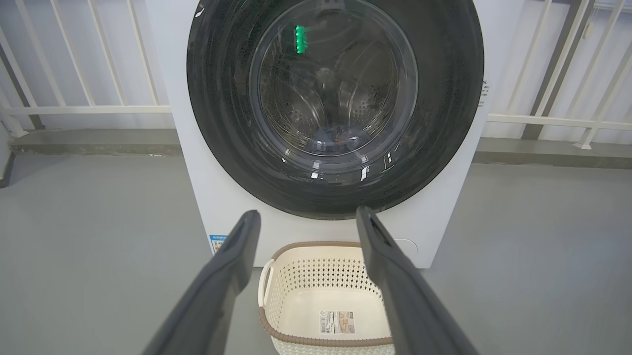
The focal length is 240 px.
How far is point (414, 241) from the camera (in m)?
0.583
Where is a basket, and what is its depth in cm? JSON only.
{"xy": [321, 304], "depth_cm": 56.4}
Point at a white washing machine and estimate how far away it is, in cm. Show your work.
Position in the image: (330, 91)
Edge pixels: (178, 134), (479, 134)
Span in the image = 479 − 178 = 301 px
Physical span ≈ 56.5 cm
Depth = focal length × physical span ÷ span in the image = 240 × 56.5 ÷ 301 = 45.0 cm
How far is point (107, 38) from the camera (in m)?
1.024
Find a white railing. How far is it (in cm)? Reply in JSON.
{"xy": [565, 121], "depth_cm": 119.9}
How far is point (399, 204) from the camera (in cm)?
52.7
